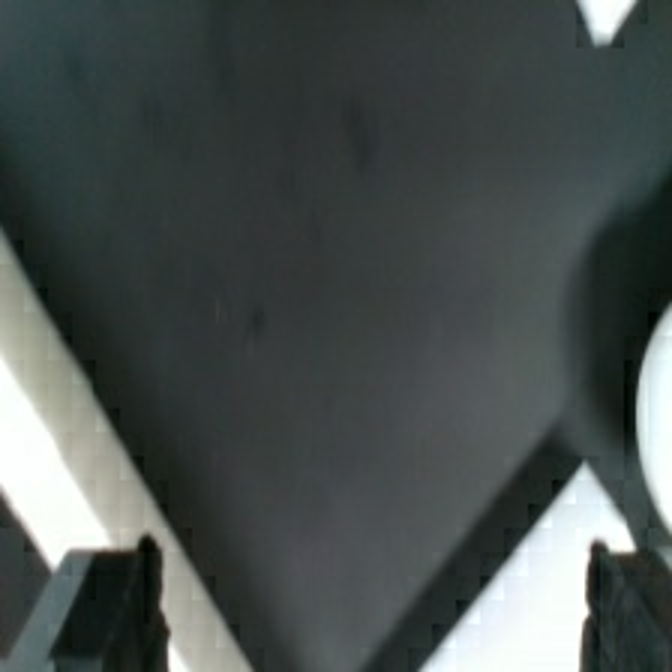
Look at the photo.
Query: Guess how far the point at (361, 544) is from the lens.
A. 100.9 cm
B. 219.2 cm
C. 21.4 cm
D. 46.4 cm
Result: C.
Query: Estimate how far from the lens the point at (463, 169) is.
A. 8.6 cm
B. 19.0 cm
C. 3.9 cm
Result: B.
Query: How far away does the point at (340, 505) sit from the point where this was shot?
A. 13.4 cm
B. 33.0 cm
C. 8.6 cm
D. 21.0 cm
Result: D.
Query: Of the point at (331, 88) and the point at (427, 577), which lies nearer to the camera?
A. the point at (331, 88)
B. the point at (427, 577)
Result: A.
